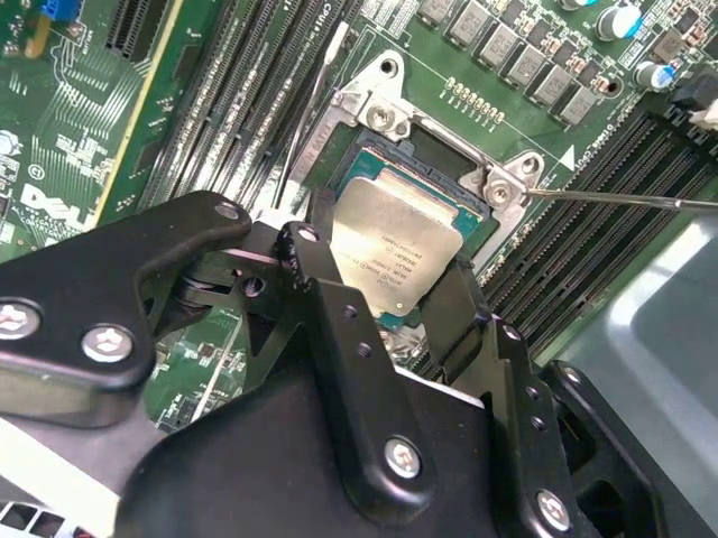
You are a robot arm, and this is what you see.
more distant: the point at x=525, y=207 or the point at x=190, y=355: point at x=190, y=355
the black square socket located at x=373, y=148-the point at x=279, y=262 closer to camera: point at x=279, y=262
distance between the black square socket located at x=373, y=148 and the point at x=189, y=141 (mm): 59
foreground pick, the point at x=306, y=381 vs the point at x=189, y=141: point at x=306, y=381
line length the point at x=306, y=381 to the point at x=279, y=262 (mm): 38
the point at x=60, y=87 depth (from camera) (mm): 137
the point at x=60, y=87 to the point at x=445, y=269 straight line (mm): 135
